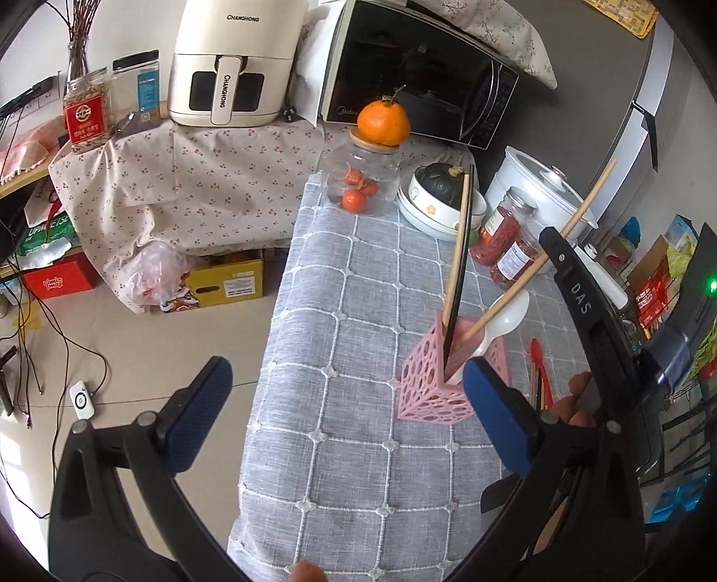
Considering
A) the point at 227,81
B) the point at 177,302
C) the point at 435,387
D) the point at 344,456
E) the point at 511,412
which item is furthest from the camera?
the point at 177,302

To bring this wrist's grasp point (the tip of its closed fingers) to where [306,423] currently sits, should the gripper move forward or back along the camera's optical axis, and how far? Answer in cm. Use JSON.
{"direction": "forward", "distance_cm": 9.9}

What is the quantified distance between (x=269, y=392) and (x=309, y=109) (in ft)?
1.54

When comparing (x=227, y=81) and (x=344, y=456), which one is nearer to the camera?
(x=344, y=456)

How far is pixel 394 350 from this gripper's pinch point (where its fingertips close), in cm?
18.7

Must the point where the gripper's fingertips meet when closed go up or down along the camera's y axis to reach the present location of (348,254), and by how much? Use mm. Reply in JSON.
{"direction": "up", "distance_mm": 74}

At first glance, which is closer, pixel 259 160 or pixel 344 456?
pixel 344 456

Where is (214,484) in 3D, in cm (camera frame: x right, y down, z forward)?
(-25.9, 39.6, 38.5)

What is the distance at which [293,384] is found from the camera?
0.831ft

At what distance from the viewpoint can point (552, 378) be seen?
0.32 meters

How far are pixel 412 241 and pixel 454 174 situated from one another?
0.14m

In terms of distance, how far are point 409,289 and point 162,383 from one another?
540 mm

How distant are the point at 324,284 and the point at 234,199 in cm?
30.5

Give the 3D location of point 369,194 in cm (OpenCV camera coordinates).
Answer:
(4.2, -16.1, 48.7)

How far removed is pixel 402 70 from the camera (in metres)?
0.38

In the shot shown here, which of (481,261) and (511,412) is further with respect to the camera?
(481,261)

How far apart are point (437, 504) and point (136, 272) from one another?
545 mm

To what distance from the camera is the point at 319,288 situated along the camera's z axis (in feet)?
1.10

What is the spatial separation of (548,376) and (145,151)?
30.00 inches

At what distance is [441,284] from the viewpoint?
393 millimetres

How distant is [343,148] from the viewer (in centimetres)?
40.8

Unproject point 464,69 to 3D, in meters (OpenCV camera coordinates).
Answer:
(0.239, -0.432, 0.394)

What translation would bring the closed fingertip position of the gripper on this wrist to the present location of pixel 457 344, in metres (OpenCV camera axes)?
(0.101, 0.021, 0.102)

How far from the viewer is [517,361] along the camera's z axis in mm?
333

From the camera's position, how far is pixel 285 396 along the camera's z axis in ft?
0.81

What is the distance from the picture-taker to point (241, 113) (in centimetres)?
39.1

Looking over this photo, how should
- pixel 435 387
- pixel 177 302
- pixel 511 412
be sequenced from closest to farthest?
pixel 511 412 < pixel 435 387 < pixel 177 302
